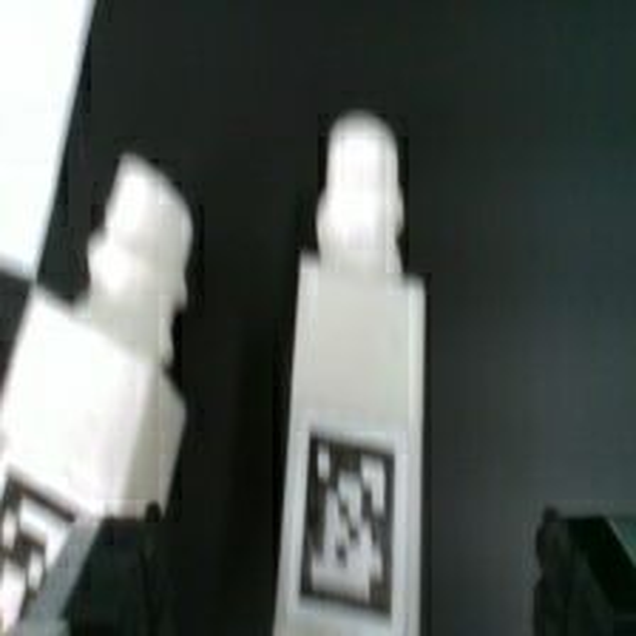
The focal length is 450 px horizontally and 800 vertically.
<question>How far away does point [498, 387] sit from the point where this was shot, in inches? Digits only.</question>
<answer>5.4</answer>
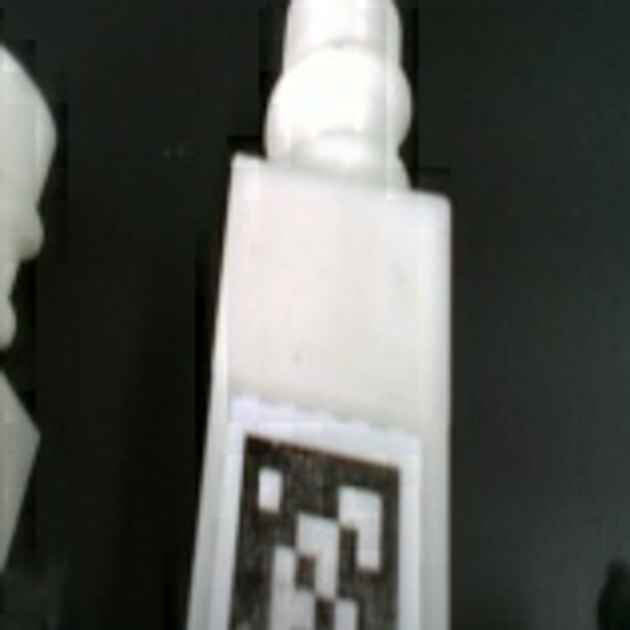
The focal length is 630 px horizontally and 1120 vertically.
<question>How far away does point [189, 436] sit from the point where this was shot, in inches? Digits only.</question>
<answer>4.3</answer>
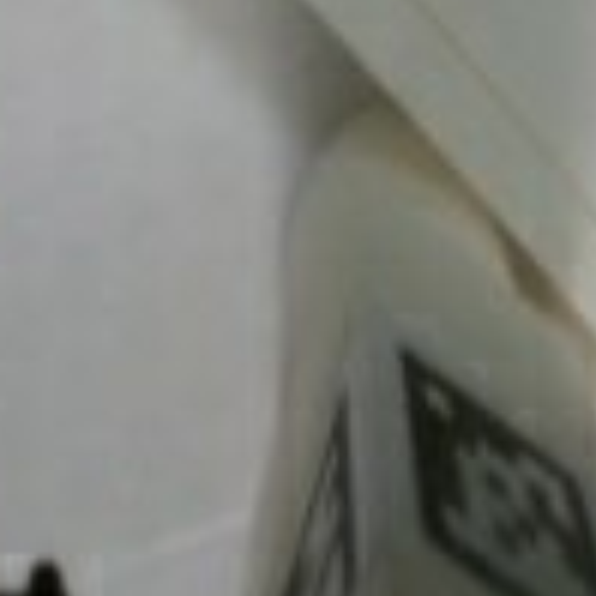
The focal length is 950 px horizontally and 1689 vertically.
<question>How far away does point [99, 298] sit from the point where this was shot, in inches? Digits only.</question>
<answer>5.6</answer>
